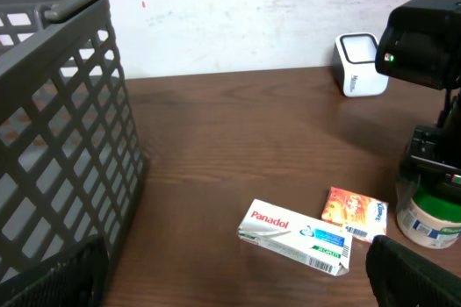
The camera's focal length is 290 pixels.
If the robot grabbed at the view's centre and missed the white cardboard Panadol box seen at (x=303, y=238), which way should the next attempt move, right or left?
right

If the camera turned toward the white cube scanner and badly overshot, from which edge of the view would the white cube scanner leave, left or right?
left

